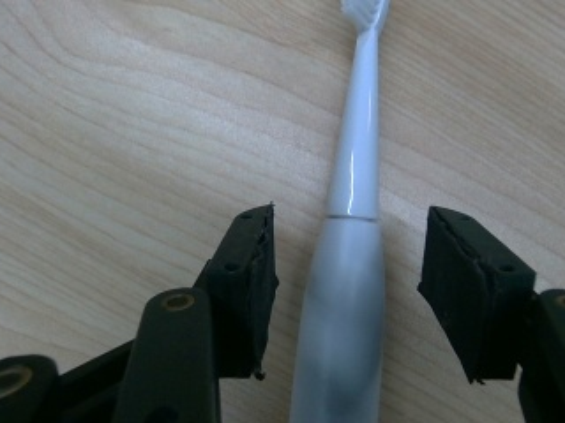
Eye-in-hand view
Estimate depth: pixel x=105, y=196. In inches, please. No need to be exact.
Maybe 5 inches.
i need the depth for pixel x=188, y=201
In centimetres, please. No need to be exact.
13 centimetres or so.
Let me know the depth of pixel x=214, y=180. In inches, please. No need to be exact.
It's 5 inches away.
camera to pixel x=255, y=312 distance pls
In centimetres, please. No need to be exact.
I'd say 8 centimetres.
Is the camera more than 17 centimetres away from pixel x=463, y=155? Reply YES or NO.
NO
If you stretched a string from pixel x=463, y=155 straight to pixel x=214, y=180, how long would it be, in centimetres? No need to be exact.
Just about 8 centimetres.
